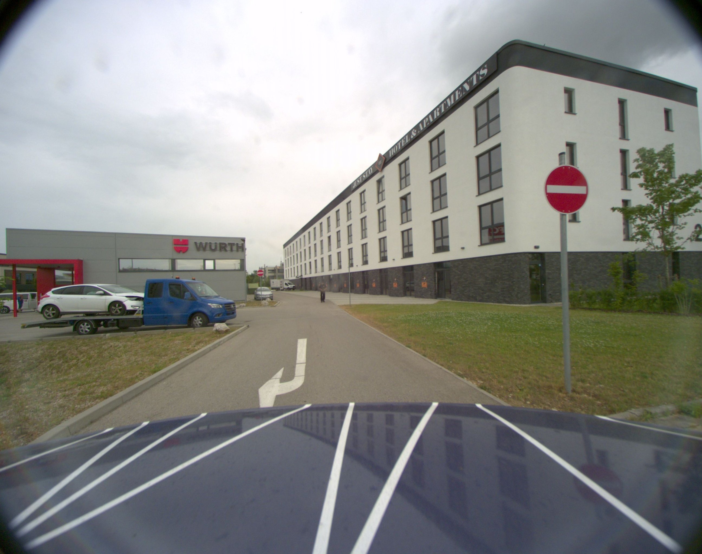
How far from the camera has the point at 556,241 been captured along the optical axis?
13955 millimetres

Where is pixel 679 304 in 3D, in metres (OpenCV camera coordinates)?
(10.95, 0.84, 8.25)

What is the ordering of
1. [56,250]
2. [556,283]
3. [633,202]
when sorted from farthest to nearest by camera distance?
[56,250] → [633,202] → [556,283]

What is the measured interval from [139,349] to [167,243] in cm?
1883

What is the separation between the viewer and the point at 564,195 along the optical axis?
2983mm

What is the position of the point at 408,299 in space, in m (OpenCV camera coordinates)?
(4.73, 1.70, 20.90)

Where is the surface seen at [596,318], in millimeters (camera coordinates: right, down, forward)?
(8722, 1383, 8798)

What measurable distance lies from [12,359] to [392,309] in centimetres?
1513

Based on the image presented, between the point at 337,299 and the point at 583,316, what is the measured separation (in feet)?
59.0

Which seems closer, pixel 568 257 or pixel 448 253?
pixel 568 257

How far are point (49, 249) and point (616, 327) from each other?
3402 centimetres

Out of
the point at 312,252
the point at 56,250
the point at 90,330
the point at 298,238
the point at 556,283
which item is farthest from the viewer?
the point at 298,238

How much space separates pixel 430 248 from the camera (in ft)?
64.0

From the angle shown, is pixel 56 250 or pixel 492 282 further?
pixel 56 250

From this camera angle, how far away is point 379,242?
87.8ft

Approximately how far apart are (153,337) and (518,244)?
17917 mm

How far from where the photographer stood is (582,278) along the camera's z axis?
1445 centimetres

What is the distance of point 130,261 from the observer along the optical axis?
71.2 feet

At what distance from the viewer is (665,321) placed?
25.6ft

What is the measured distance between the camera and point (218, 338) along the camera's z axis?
8648 mm

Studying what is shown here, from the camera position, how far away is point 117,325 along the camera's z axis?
1015 centimetres

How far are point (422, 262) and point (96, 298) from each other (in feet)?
64.0

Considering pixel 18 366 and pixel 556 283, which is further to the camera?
pixel 556 283
